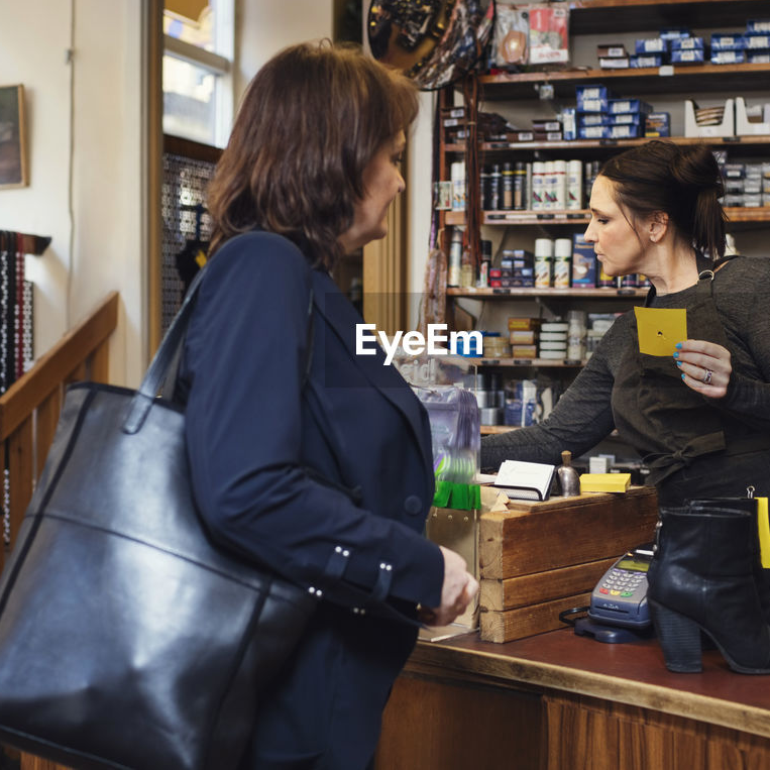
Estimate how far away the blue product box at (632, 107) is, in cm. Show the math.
Endpoints: (608, 106), (651, 106)
True span ≈ 17.7 cm
Apparent span = 651 - 608 = 43 px
Focal length ≈ 1090 px
Depth = focal length × true span / apparent span = 1090 × 17.7 / 43 = 448.7 cm
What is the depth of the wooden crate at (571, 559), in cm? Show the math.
Endpoints: (479, 538), (653, 538)
True span ≈ 29.0 cm
Apparent span = 653 - 479 = 174 px
Depth = focal length × true span / apparent span = 1090 × 29.0 / 174 = 181.7 cm
